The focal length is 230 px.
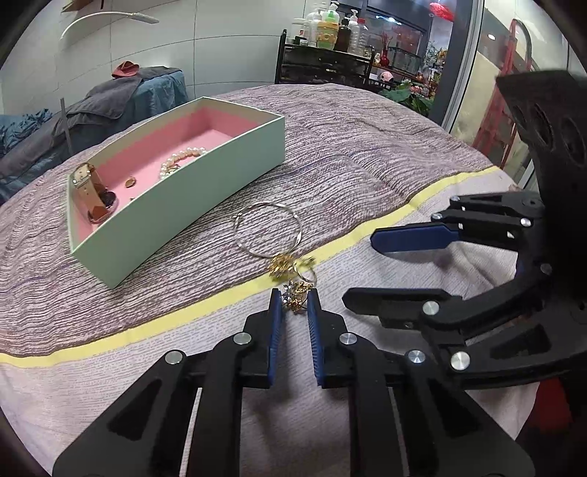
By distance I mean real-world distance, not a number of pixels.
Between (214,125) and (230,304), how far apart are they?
237 mm

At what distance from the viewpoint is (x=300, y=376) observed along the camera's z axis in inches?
3.91

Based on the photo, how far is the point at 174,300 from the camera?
12.5 cm

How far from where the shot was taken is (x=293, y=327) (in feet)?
0.387

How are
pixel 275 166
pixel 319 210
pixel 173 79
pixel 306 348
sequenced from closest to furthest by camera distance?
pixel 306 348 < pixel 319 210 < pixel 275 166 < pixel 173 79

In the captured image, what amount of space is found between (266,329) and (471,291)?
0.144 meters

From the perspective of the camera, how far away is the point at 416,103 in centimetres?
183.6

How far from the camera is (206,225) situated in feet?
0.545

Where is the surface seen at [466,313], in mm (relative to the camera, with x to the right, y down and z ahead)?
(65, 29, 63)

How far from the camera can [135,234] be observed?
125 millimetres

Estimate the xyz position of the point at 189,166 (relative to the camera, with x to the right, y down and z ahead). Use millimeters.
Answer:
(-69, -47, 134)

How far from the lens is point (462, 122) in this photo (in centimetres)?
121.8

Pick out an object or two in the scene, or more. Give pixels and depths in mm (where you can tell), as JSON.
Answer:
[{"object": "silver bangle", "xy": [268, 229]}, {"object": "mint box", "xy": [228, 191], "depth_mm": 178}, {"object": "pearl bracelet", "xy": [182, 155]}, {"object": "watch", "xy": [88, 184]}]

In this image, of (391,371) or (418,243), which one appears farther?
(418,243)

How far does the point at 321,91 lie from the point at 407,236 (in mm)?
398

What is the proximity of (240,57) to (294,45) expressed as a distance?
0.558 m

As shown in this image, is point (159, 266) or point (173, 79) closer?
point (159, 266)

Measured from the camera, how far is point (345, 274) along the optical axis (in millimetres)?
140
